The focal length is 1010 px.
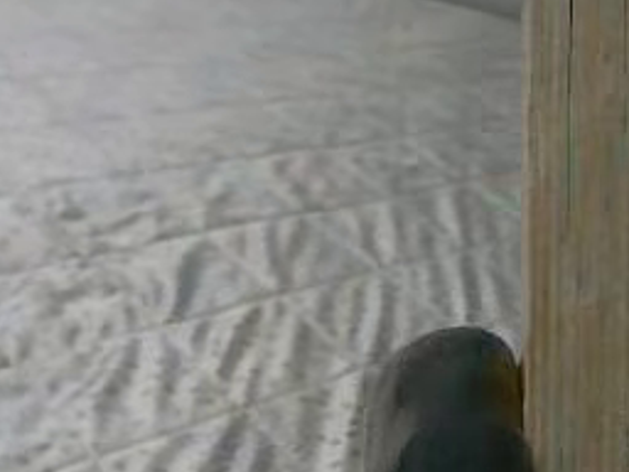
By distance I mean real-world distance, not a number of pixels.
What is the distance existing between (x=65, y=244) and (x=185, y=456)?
8.96 inches

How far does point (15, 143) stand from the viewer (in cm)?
85.1

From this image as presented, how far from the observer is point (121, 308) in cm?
68.3

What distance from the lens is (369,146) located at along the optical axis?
0.95m

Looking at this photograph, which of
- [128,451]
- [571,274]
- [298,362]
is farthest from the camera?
[298,362]

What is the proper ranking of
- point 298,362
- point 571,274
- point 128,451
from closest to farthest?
point 571,274, point 128,451, point 298,362

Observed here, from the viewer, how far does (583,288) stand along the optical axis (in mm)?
74

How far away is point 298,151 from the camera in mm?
924

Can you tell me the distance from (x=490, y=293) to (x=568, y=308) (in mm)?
703

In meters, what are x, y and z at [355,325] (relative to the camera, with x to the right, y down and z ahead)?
(0.029, 0.063, 0.704)

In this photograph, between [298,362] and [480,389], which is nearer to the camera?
[480,389]

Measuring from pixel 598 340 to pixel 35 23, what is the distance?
41.68 inches

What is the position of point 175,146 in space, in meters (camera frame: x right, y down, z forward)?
(-0.114, -0.075, 0.891)

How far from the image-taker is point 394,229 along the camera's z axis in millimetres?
829

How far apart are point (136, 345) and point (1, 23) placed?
0.52 metres

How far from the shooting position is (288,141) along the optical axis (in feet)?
3.07

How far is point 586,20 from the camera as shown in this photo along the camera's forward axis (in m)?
0.08

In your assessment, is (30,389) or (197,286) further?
(197,286)

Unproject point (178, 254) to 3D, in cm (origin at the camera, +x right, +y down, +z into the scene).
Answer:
(-9.5, 1.4, 74.9)

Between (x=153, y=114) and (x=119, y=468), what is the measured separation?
448 millimetres

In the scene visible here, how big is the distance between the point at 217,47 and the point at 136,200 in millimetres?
340

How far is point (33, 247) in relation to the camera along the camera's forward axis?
2.397ft
